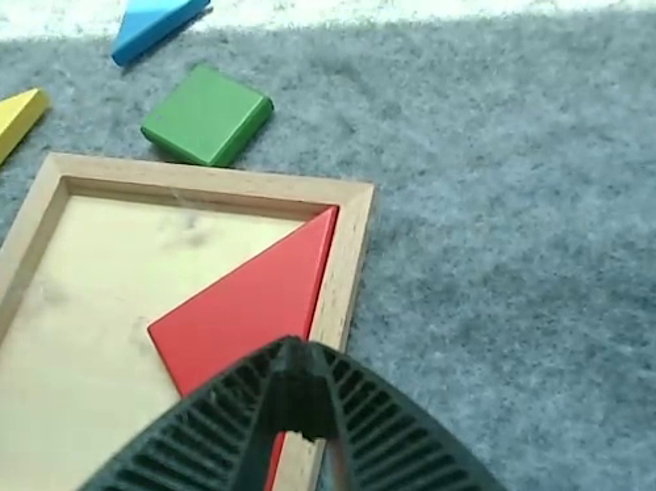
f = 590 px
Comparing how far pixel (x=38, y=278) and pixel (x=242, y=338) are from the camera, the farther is pixel (x=38, y=278).
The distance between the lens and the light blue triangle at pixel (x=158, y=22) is 23.9cm.
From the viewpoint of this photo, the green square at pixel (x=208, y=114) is 21.2cm away.
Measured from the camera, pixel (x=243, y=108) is 21.0cm away.
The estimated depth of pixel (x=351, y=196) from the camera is 18.4cm.
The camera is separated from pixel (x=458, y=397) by 16.1cm.
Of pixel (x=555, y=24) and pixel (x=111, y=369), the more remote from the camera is pixel (x=555, y=24).
